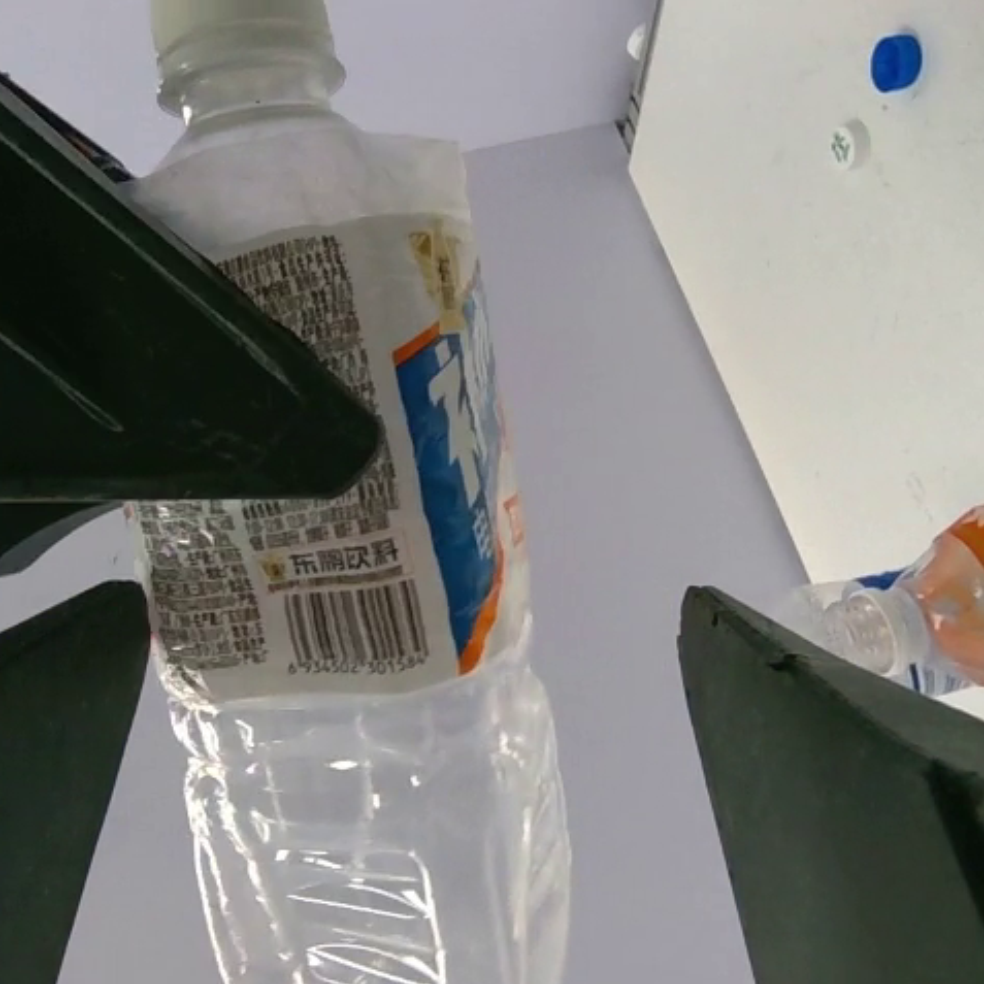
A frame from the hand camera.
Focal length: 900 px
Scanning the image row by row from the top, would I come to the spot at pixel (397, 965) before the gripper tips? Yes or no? No.
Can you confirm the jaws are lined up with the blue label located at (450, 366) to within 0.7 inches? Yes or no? No.
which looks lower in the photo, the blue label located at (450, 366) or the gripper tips The gripper tips.
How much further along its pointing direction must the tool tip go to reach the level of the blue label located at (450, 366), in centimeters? 1.6 centimeters.
